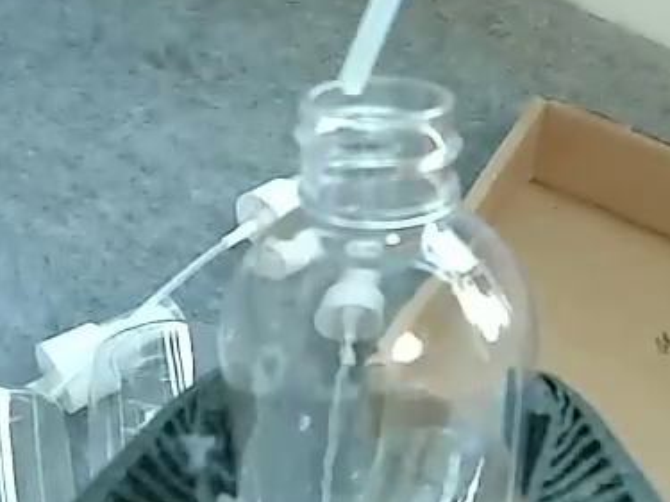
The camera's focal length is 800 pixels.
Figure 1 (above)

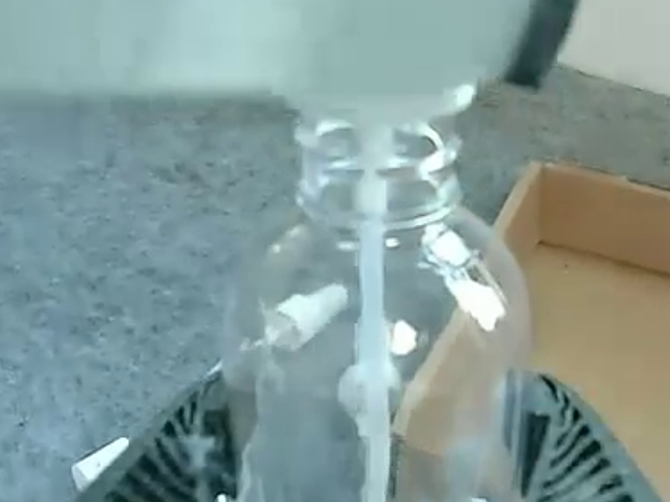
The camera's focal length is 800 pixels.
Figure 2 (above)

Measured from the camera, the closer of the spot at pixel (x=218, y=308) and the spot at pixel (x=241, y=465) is the spot at pixel (x=241, y=465).
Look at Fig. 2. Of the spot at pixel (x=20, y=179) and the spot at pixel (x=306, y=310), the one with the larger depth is the spot at pixel (x=20, y=179).
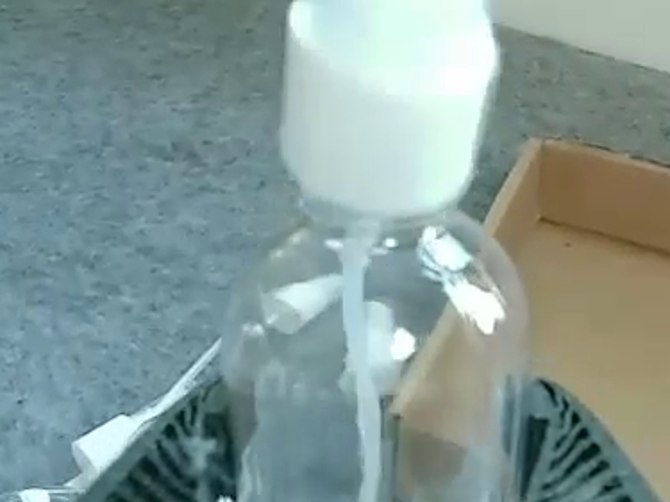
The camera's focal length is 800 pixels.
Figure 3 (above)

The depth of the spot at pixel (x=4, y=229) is 35.1 cm.
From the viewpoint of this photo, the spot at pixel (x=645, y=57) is 44.0 cm away.
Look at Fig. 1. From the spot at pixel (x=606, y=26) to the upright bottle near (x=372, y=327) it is 38.3 cm.
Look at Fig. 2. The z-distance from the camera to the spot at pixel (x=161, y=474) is 9.9 cm.
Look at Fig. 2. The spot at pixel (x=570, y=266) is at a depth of 33.4 cm.
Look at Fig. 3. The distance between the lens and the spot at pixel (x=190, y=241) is 34.1 cm.
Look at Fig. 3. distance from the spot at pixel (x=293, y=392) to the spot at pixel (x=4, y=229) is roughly 28.1 cm
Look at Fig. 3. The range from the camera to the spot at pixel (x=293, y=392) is 10.4 cm.
